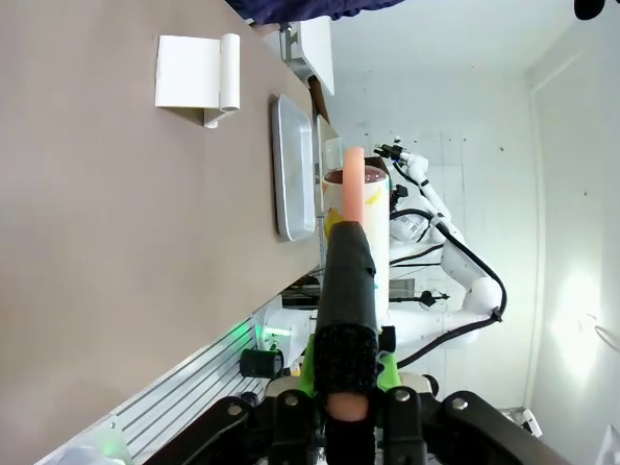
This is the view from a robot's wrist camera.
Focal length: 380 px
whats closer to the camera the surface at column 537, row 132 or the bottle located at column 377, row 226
bottle located at column 377, row 226

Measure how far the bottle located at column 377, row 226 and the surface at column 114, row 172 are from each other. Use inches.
11.6

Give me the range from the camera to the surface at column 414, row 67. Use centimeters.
361.4

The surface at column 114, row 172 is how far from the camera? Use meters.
0.365

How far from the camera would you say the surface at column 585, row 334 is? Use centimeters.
246.3

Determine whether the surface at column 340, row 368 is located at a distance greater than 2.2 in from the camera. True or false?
True

